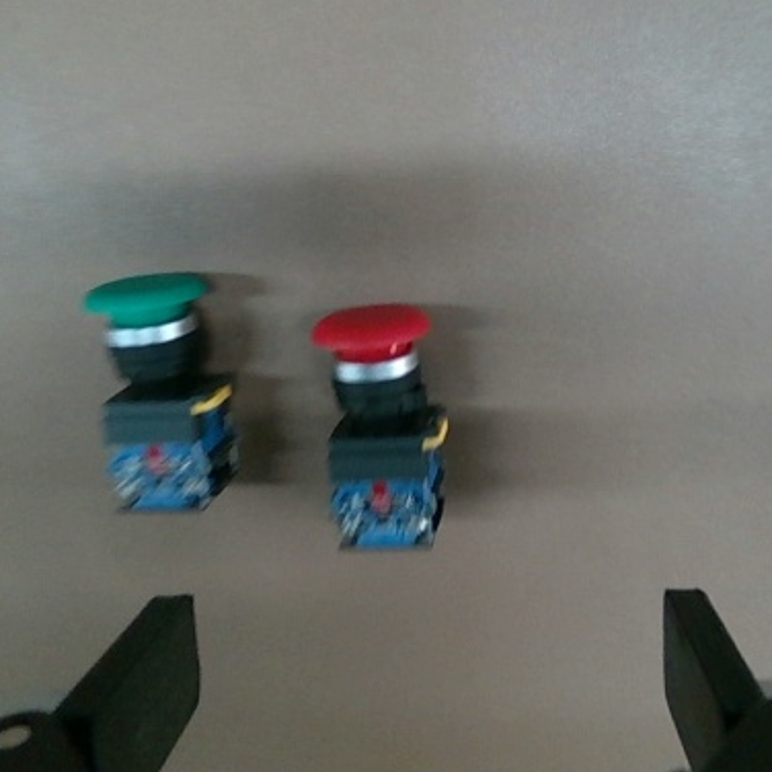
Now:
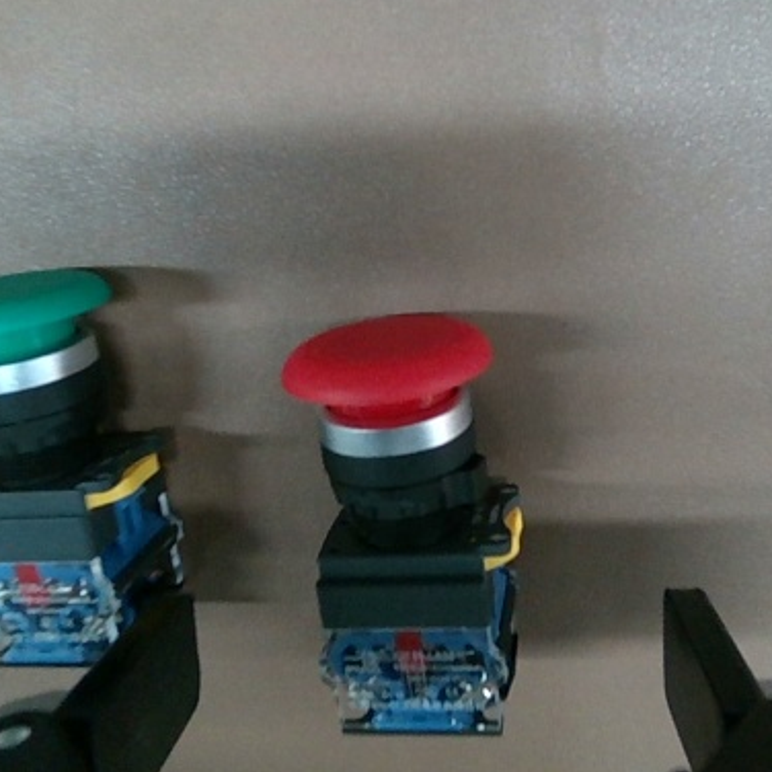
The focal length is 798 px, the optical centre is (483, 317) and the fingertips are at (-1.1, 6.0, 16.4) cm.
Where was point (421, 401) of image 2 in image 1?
[390, 349]
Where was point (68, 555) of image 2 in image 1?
[181, 439]
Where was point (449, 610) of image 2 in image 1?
[403, 470]
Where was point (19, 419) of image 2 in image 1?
[153, 360]
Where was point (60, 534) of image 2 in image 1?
[175, 428]
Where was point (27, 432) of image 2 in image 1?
[157, 367]
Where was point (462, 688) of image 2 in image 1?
[410, 517]
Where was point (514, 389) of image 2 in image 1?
[445, 350]
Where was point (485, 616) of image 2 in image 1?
[424, 474]
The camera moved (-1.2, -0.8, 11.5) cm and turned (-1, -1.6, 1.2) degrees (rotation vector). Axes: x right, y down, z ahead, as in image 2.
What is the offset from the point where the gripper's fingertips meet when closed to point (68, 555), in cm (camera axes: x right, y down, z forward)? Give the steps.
In image 1: (181, 439)
Lens distortion: small
Without the rotation = (181, 439) rotated by (1, 1.6, -1.2) degrees = (209, 430)
Shift in x = 209 - 68 = 141 px
Pixels from centre = 209 - 483 = -274 px
Depth = (focal length * move right - pixels from centre * move ahead) / shift = (798 * (-1.2) - (-274) * 11.5) / 141 = (-957.6 - (-3151)) / 141 = 2193.4 / 141 = 15.6 cm
Right of the camera = (x - centre x) * depth / focal length = (68 - 483) * 15.6 / 798 = -8.1 cm
Down from the camera = (y - centre y) * depth / focal length = (555 - 317) * 15.6 / 798 = 4.7 cm
From the fingertips = (right, down, depth) - fingertips = (-8.1, 4.7, 15.6) - (-1.1, 6.0, 16.4) = (-7.0, -1.3, -0.8) cm
Would the fingertips close on that exact spot? no
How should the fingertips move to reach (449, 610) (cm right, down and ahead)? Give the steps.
In image 1: (403, 470)
Lens distortion: small
Without the rotation = (403, 470) rotated by (1, 1.6, -1.2) degrees = (429, 457)
Shift in y = 457 - 610 = -153 px
Pixels from centre = 457 - 317 = 140 px
Depth = (focal length * move down - pixels from centre * move ahead) / shift = (798 * (-0.8) - 140 * 11.5) / (-153) = (-638.4 - 1610) / (-153) = -2248.4 / (-153) = 14.7 cm
Right of the camera = (x - centre x) * depth / focal length = (449 - 483) * 14.7 / 798 = -0.6 cm
Down from the camera = (y - centre y) * depth / focal length = (610 - 317) * 14.7 / 798 = 5.4 cm
From the fingertips = (right, down, depth) - fingertips = (-0.6, 5.4, 14.7) - (-1.1, 6.0, 16.4) = (0.5, -0.6, -1.7) cm
Would the fingertips close on that exact spot? yes
